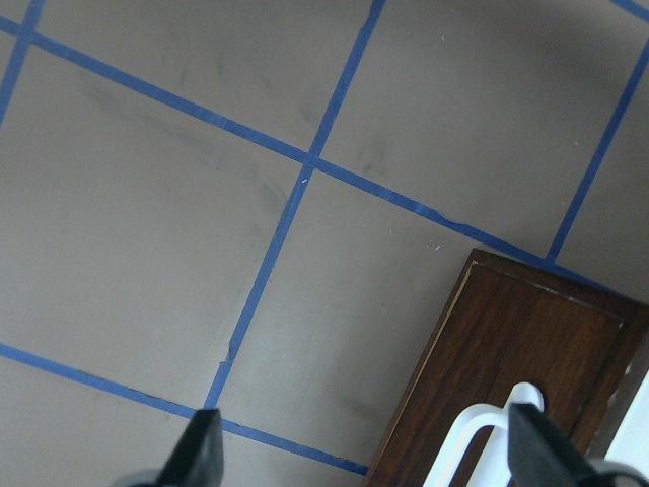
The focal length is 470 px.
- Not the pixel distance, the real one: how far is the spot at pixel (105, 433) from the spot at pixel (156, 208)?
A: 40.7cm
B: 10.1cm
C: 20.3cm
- C
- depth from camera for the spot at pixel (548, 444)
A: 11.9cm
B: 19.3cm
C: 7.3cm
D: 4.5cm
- A
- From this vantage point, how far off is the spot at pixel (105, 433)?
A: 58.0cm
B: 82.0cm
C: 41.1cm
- C
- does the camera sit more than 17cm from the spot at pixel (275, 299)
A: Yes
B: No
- A
